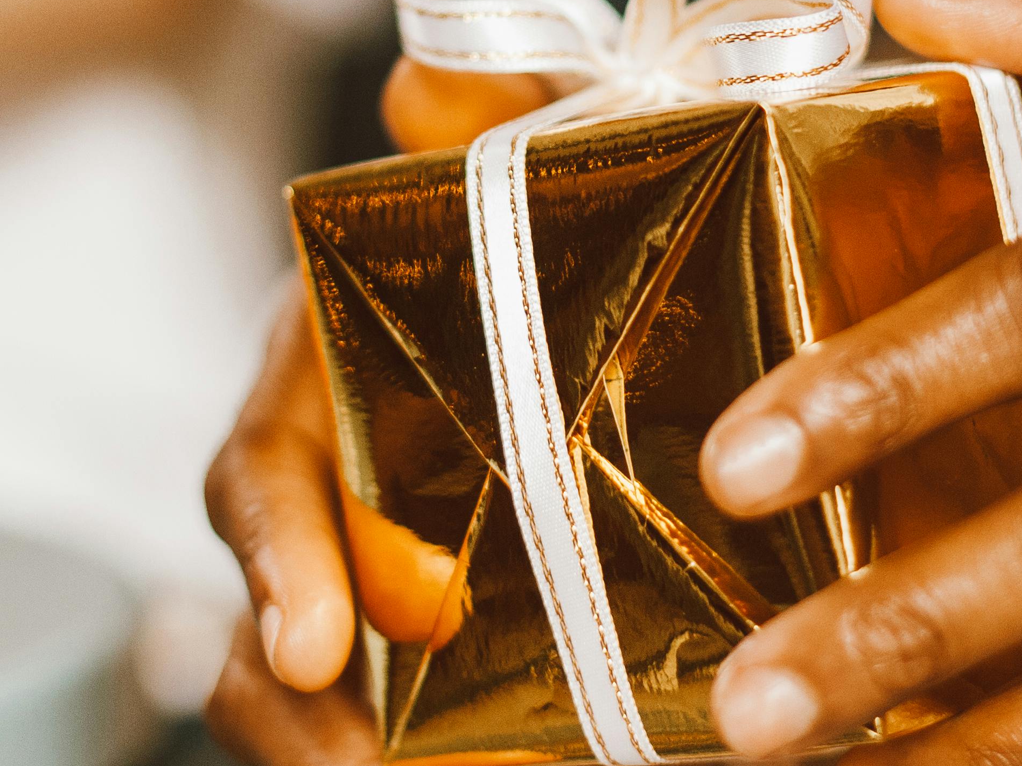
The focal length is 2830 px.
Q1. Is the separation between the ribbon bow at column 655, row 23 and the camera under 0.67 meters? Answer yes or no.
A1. Yes.

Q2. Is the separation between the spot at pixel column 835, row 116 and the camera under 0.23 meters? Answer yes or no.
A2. No.

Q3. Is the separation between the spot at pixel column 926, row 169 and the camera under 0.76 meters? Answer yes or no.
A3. Yes.

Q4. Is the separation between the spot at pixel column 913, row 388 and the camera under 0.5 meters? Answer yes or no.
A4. Yes.

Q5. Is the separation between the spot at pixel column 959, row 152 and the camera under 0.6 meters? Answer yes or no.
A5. Yes.

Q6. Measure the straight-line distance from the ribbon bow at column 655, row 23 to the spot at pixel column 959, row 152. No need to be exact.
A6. 0.06 meters.

